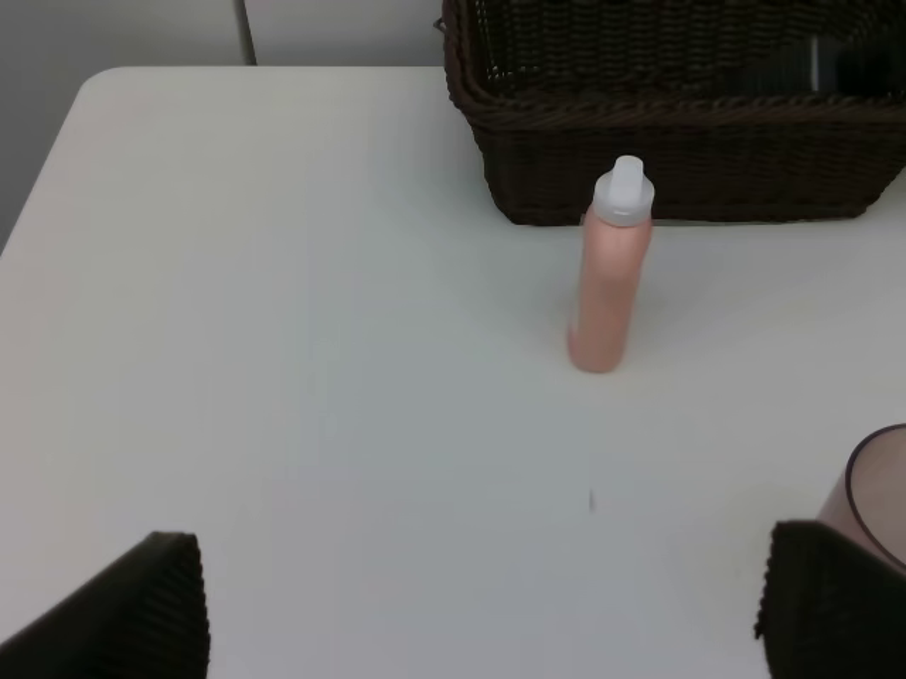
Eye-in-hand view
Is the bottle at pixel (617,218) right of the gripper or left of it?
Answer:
right
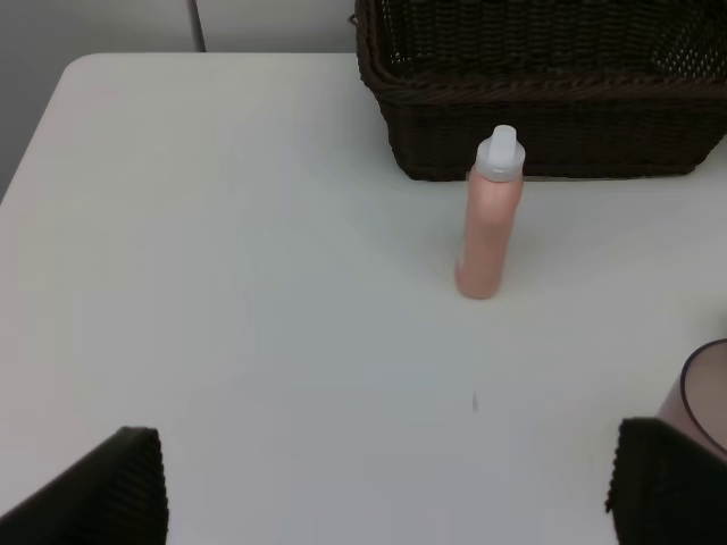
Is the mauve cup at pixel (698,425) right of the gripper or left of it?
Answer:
right
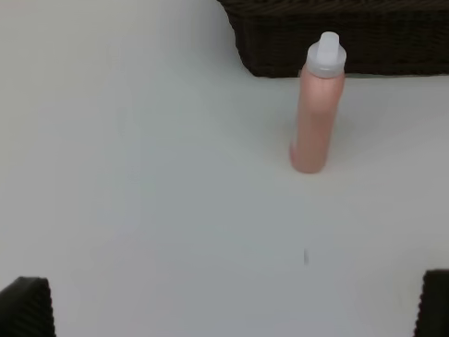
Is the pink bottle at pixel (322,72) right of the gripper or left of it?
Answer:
right
